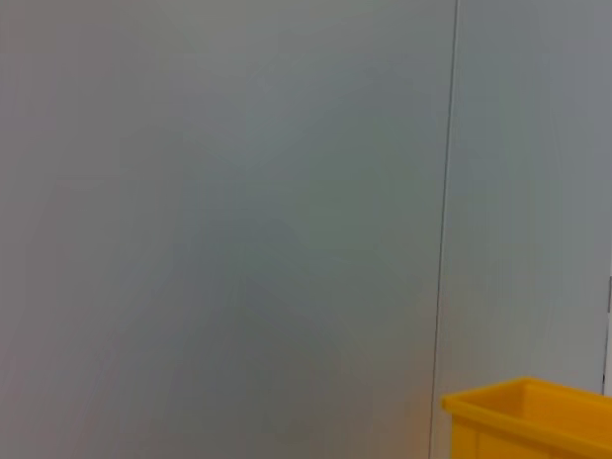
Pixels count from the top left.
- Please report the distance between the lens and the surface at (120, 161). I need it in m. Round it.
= 0.37
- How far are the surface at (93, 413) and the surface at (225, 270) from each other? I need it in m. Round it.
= 0.12
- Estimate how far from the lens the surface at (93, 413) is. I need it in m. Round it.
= 0.36
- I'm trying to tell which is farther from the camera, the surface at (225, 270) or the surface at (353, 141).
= surface at (353, 141)
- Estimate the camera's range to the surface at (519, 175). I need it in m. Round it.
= 0.68
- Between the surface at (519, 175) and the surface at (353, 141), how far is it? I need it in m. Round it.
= 0.27
